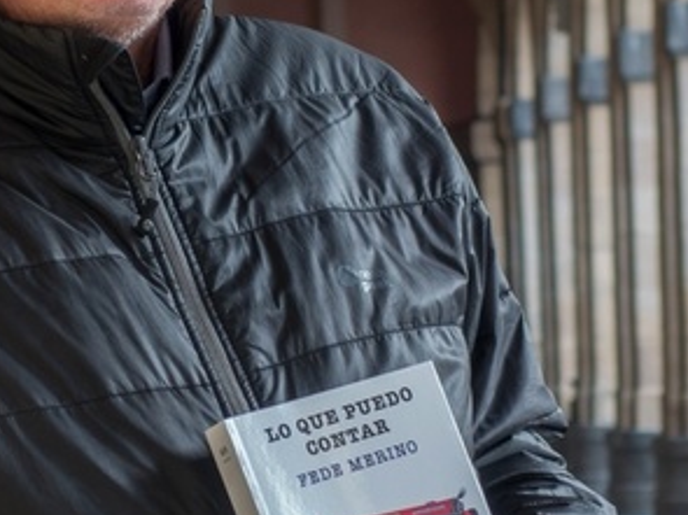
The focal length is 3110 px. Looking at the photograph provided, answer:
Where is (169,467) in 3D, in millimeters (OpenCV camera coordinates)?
(-136, 163, 2424)

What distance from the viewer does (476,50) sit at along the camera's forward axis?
3561cm

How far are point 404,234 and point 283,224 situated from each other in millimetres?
130

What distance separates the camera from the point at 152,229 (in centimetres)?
250

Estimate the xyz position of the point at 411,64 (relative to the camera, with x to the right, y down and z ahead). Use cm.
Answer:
(78, -222, 3570)

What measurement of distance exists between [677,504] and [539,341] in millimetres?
10062

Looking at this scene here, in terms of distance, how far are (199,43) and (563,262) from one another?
92.9 feet

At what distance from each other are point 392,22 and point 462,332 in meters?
33.4

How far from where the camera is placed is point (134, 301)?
2465 millimetres

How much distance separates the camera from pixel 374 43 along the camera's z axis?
35738 millimetres

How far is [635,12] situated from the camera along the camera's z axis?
25877 mm

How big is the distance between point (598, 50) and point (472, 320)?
85.0 ft

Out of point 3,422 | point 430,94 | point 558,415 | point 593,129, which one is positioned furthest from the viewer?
point 430,94

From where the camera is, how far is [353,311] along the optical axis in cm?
256

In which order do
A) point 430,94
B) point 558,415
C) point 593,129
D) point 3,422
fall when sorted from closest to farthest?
point 3,422 → point 558,415 → point 593,129 → point 430,94

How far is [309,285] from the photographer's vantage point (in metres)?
2.54

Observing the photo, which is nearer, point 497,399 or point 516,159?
point 497,399

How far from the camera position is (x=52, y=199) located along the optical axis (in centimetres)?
248

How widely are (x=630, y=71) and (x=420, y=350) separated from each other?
76.7 feet

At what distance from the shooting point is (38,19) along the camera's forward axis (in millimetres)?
2531

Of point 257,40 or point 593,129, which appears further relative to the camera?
point 593,129

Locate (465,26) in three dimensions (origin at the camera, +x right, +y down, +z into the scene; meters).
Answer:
(1.40, -2.66, 35.86)

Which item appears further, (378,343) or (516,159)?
(516,159)
